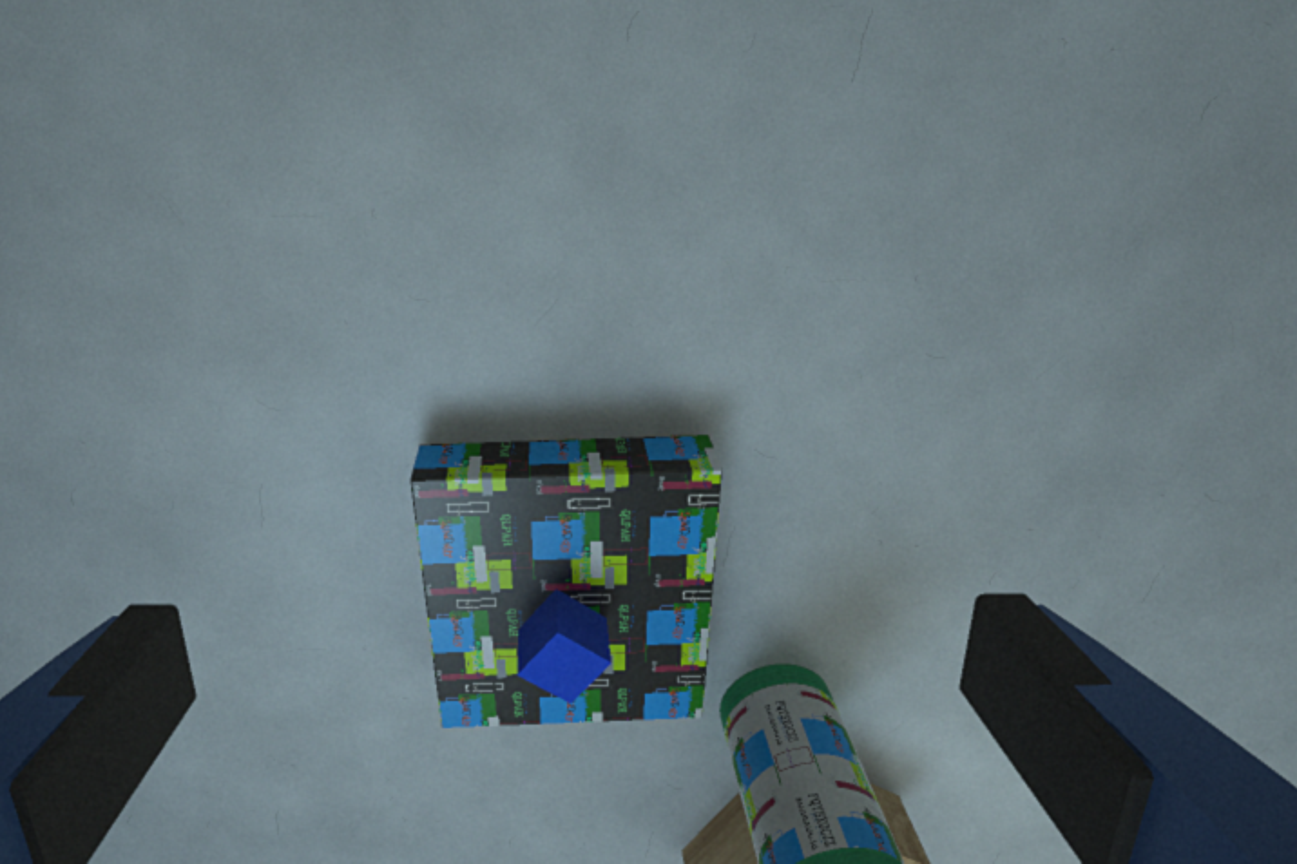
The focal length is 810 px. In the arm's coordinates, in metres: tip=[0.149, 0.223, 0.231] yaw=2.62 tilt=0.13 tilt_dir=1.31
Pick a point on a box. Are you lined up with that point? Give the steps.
Box: at (582, 546)
Where the gripper would land: (548, 223)
Offset right in the picture ≈ 0.011 m
Offset up in the picture ≈ -0.137 m
Picture right, in the arm's axes = (cos(yaw), sin(yaw)) = (cos(2.62), sin(2.62)) = (-0.867, 0.498)
Picture up, in the arm's axes = (-sin(yaw), cos(yaw)) = (-0.498, -0.867)
Move = offset right × picture right + offset up × picture up = 0.011 × (-0.867, 0.498) + (-0.137) × (-0.498, -0.867) = (0.059, 0.124) m
New position = tip + move = (0.149, 0.223) + (0.059, 0.124) = (0.208, 0.347) m
Distance to move = √(0.059² + 0.124²) = 0.137 m
Lined up (within 0.02 m)? 0.137 ≥ 0.02, so no
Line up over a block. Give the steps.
Block: at (564, 647)
Where the gripper would land: (548, 223)
Offset right in the picture ≈ 0.001 m
Offset up in the picture ≈ -0.169 m
Picture right, in the arm's axes = (cos(yaw), sin(yaw)) = (cos(2.62), sin(2.62)) = (-0.867, 0.498)
Picture up, in the arm's axes = (-sin(yaw), cos(yaw)) = (-0.498, -0.867)
Move = offset right × picture right + offset up × picture up = 0.001 × (-0.867, 0.498) + (-0.169) × (-0.498, -0.867) = (0.083, 0.147) m
New position = tip + move = (0.149, 0.223) + (0.083, 0.147) = (0.232, 0.370) m
Distance to move = √(0.083² + 0.147²) = 0.169 m
Lined up to begin with (within 0.02 m)? 0.169 ≥ 0.02, so no
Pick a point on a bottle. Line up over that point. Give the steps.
Bottle: at (801, 772)
Where the gripper would land: (548, 223)
Offset right in the picture ≈ 0.111 m
Offset up in the picture ≈ -0.244 m
Picture right, in the arm's axes = (cos(yaw), sin(yaw)) = (cos(2.62), sin(2.62)) = (-0.867, 0.498)
Picture up, in the arm's axes = (-sin(yaw), cos(yaw)) = (-0.498, -0.867)
Move = offset right × picture right + offset up × picture up = 0.111 × (-0.867, 0.498) + (-0.244) × (-0.498, -0.867) = (0.025, 0.267) m
New position = tip + move = (0.149, 0.223) + (0.025, 0.267) = (0.174, 0.490) m
Distance to move = √(0.025² + 0.267²) = 0.268 m
Lined up to begin with (within 0.02 m)? 0.268 ≥ 0.02, so no
